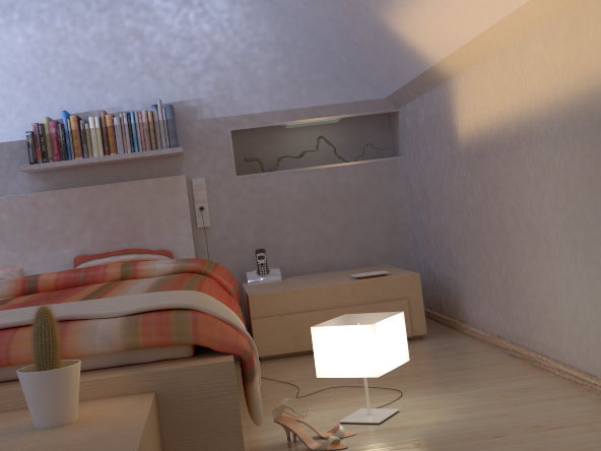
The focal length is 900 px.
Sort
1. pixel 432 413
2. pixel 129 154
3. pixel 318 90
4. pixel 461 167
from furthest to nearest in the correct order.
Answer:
pixel 318 90 → pixel 129 154 → pixel 461 167 → pixel 432 413

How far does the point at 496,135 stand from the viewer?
146 inches

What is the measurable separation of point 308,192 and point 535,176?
219 centimetres

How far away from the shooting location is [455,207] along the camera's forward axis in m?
4.45

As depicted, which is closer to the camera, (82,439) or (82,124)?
(82,439)

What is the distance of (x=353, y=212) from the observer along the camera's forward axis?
17.7 feet

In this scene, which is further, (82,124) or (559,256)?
(82,124)

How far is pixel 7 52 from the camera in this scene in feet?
17.0

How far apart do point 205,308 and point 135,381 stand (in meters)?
0.31

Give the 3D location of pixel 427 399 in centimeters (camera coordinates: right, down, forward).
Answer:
(45, 61, 318)

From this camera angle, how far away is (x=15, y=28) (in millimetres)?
5182

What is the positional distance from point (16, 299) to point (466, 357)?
1914 millimetres

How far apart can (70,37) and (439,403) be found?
3.27m

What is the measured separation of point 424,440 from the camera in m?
2.67

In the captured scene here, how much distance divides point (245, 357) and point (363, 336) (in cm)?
58

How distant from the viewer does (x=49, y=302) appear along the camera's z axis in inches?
125

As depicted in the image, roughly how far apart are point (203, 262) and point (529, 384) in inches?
67.1

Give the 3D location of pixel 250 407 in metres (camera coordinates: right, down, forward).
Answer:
(-0.13, 0.49, 2.40)

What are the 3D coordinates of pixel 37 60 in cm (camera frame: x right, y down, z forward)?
(-154, -96, 520)

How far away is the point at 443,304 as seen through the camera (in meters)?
4.93

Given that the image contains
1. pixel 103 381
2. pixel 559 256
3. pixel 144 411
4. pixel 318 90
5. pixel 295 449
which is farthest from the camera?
pixel 318 90

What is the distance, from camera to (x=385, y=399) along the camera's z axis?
3258 mm

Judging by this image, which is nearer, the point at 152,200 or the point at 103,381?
the point at 103,381
